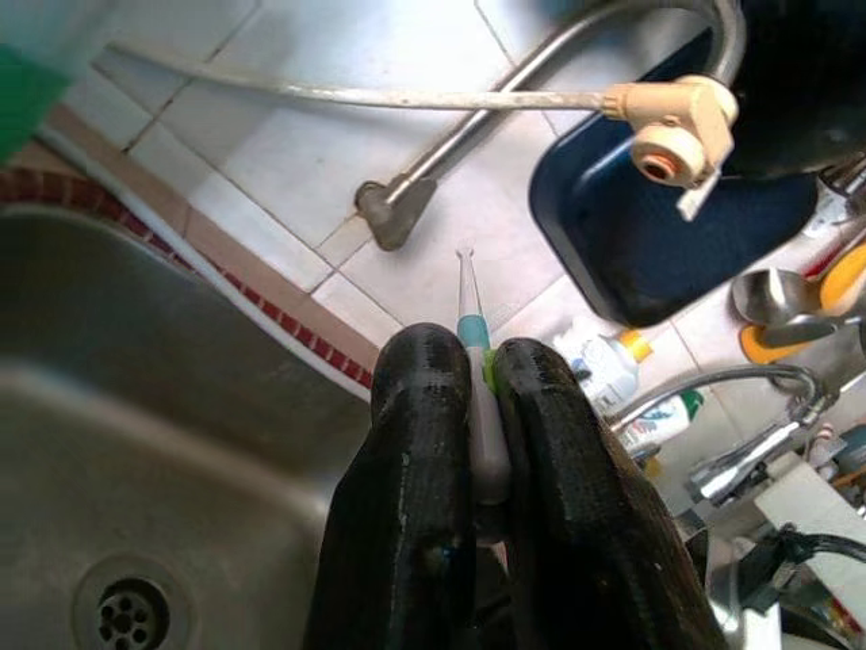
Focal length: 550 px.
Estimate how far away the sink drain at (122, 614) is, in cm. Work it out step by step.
Actual span ≈ 4.6 cm
Opposite edges: (98, 614), (168, 614)
Span in the image = 168 − 98 = 70 px
Depth = focal length × actual span / span in the image = 550 × 4.6 / 70 = 36.1 cm
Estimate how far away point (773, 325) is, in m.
0.662
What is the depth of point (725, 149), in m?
0.309
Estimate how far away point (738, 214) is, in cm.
54.5
